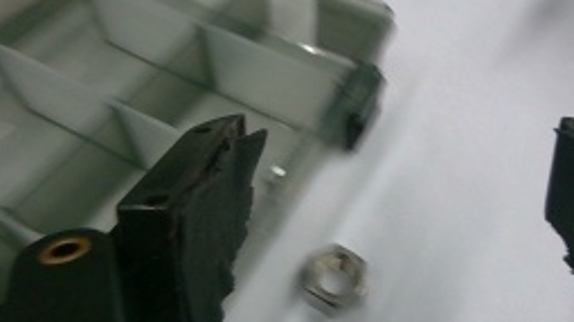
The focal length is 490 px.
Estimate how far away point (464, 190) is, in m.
0.209
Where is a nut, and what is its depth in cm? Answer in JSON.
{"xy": [334, 273], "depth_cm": 17.6}
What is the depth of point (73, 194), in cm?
16.8
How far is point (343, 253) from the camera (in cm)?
17.4
